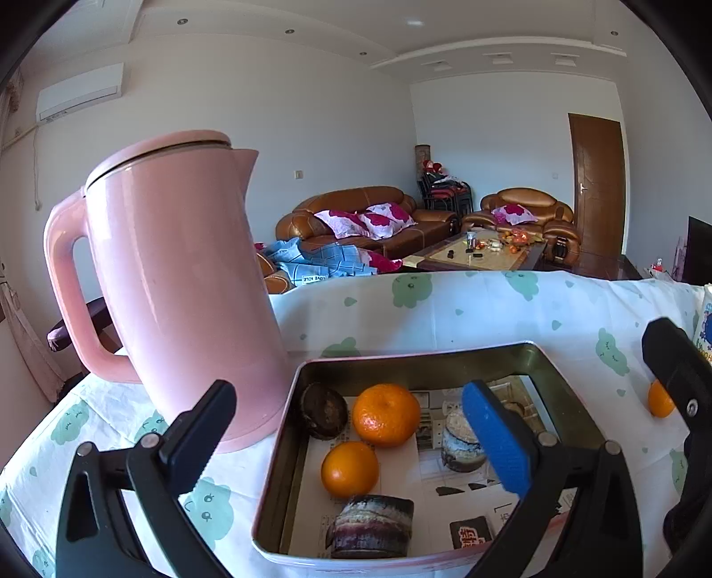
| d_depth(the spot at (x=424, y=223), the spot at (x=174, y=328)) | 2.85 m |
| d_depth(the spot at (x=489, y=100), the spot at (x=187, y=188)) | 2.74 m |
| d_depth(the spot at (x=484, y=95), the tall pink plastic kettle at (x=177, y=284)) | 2.73 m |
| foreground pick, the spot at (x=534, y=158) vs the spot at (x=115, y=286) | the spot at (x=115, y=286) |
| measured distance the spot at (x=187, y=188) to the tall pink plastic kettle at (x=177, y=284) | 0.06 m |
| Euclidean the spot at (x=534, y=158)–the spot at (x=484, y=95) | 1.26 m |
